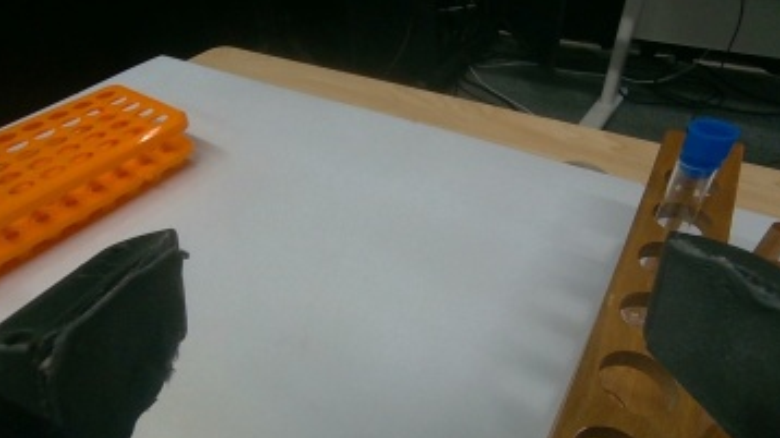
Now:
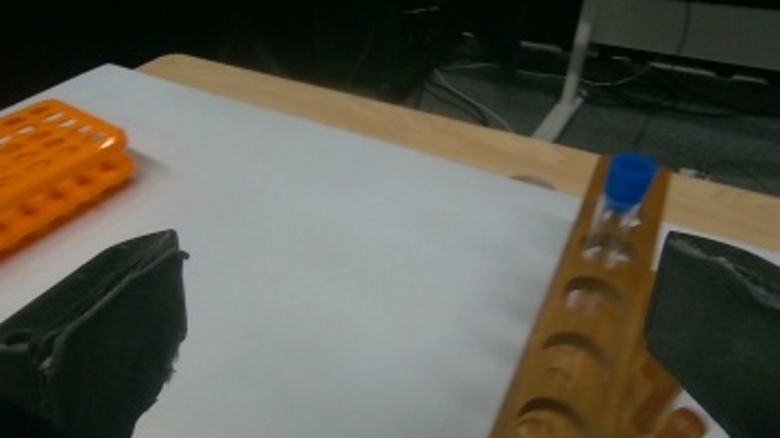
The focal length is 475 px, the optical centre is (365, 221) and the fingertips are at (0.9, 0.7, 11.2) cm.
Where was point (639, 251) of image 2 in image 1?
[714, 222]
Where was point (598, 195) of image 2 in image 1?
[673, 162]
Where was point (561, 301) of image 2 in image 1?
[634, 266]
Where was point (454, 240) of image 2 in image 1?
[509, 222]
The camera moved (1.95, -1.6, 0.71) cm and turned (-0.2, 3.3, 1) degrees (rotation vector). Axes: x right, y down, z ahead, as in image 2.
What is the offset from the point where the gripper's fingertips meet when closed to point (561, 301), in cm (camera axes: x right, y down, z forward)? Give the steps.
Match in image 1: (634, 266)
Lens distortion: small
With the camera's turn undone = (634, 266) rotated by (0.2, -3.3, -1) degrees = (600, 259)
Parallax in y = 259 − 301 = -42 px
Pixels from centre = 259 − 221 = 38 px
Depth = (focal length × move down − pixels from centre × move ahead) ÷ parallax = (475 × (-1.6) − 38 × 0.71) ÷ (-42) = (-760 − 26.98) ÷ (-42) = -786.98 ÷ (-42) = 18.7 cm
Right of the camera = (x − centre x) × depth ÷ focal length = (561 − 365) × 18.7 ÷ 475 = 7.7 cm
Down from the camera = (y − centre y) × depth ÷ focal length = (301 − 221) × 18.7 ÷ 475 = 3.1 cm
Offset = (right, down, depth) − fingertips = (7.7, 3.1, 18.7) − (0.9, 0.7, 11.2) = (6.8, 2.4, 7.5) cm
Between the fingers? no
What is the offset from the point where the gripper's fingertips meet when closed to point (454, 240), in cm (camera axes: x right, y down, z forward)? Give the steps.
Match in image 1: (509, 222)
Lens distortion: small
With the camera's turn undone = (509, 222) rotated by (0.2, -3.3, -1) degrees = (480, 218)
Parallax in x = 480 − 454 = 26 px
Pixels from centre = 480 − 365 = 115 px
Depth = (focal length × move right − pixels from centre × move ahead) ÷ parallax = (475 × 1.95 − 115 × 0.71) ÷ 26 = (926.25 − 81.65) ÷ 26 = 844.6 ÷ 26 = 32.5 cm
Right of the camera = (x − centre x) × depth ÷ focal length = (454 − 365) × 32.5 ÷ 475 = 6.1 cm
Down from the camera = (y − centre y) × depth ÷ focal length = (240 − 221) × 32.5 ÷ 475 = 1.3 cm
Offset = (right, down, depth) − fingertips = (6.1, 1.3, 32.5) − (0.9, 0.7, 11.2) = (5.2, 0.6, 21.3) cm
Between the fingers? no
